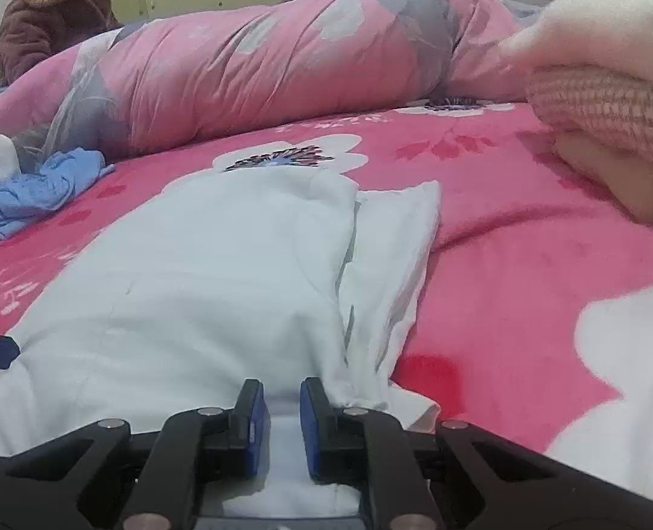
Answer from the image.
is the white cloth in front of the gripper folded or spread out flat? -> folded
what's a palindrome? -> It's a word or phrase that reads the same forwards and backwards, like "level".
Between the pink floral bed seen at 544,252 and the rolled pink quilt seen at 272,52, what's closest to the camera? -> the pink floral bed
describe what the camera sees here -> A black two-jaw gripper is at a piece of white fabric on a pink floral bed, with a bunched-up pink and grey quilt behind it and a blue cloth off to the left.
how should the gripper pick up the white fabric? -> pinch an edge gently, lift slowly
